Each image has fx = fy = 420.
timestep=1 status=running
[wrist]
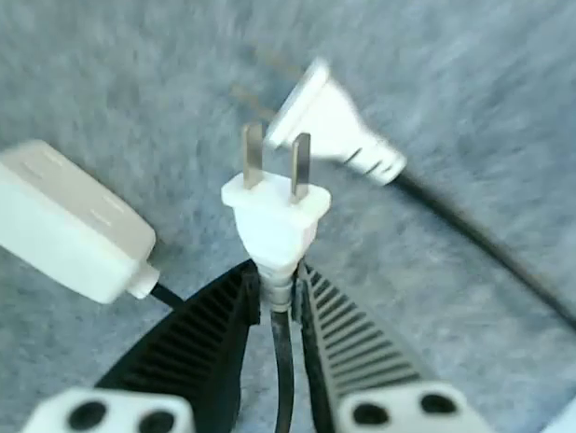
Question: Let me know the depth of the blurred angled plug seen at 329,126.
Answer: 125 mm

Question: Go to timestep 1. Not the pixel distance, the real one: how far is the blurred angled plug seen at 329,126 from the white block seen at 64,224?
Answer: 83 mm

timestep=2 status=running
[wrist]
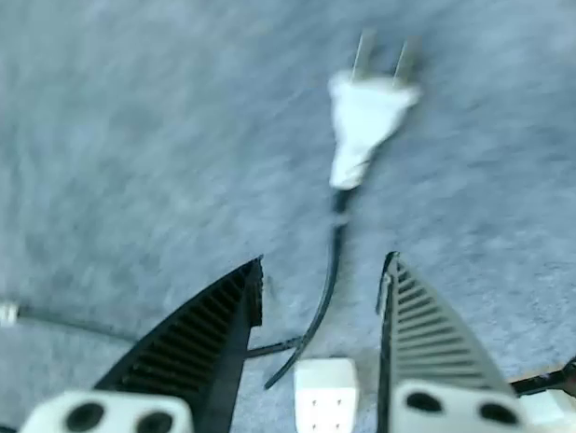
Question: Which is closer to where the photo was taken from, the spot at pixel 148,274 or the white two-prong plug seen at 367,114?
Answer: the white two-prong plug seen at 367,114

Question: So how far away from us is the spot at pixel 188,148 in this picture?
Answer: 146 mm

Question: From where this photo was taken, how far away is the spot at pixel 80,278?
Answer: 178 mm

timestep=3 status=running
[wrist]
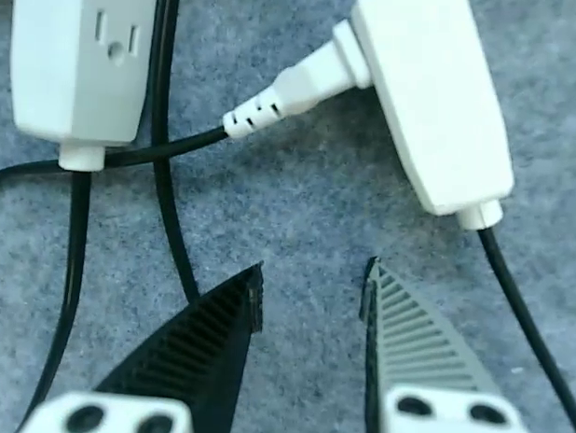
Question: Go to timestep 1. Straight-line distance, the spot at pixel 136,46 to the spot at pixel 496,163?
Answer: 116 mm

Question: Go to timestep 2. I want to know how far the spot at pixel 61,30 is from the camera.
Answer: 123 mm

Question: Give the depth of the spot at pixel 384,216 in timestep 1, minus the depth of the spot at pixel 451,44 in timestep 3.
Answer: 66 mm

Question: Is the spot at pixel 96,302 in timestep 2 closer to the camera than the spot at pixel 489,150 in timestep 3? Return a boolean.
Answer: false

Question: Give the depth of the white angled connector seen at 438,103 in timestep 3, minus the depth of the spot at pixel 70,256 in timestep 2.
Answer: -87 mm

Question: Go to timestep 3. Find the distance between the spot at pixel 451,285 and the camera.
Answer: 115 mm

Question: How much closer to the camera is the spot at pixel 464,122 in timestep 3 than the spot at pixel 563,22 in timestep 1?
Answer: 33 mm

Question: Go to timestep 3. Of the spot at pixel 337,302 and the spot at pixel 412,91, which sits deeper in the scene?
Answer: the spot at pixel 337,302

